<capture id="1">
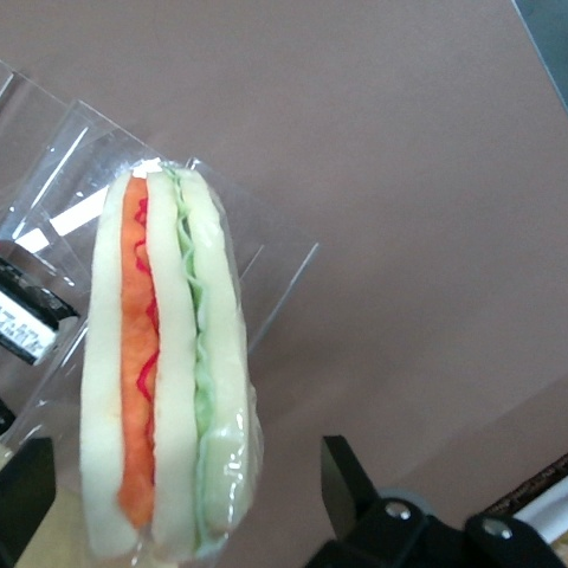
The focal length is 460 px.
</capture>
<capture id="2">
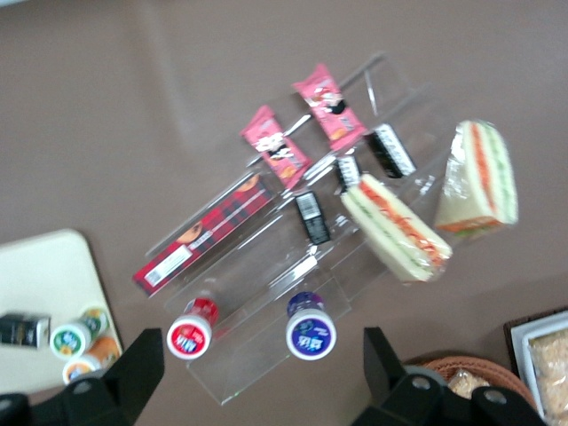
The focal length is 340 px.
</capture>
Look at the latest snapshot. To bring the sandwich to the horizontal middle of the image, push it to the left.
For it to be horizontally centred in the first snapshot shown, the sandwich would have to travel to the right.
